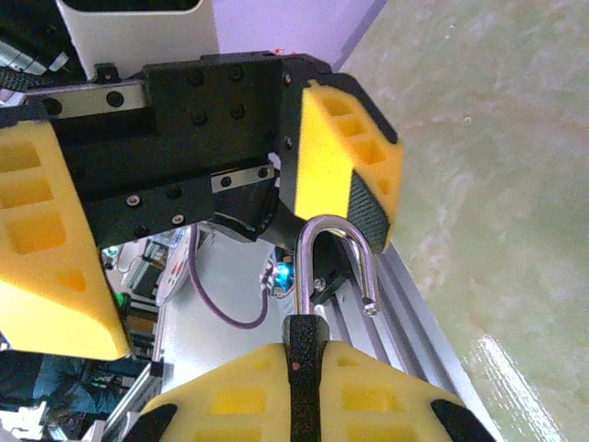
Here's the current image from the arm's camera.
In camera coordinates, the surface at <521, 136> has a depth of 0.25 m.
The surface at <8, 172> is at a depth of 0.09 m.
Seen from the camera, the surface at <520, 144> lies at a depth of 0.25 m.
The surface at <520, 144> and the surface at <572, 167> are 0.04 m apart.
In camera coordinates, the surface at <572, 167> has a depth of 0.22 m.
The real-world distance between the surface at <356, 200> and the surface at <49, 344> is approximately 0.09 m.
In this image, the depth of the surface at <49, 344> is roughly 0.08 m.
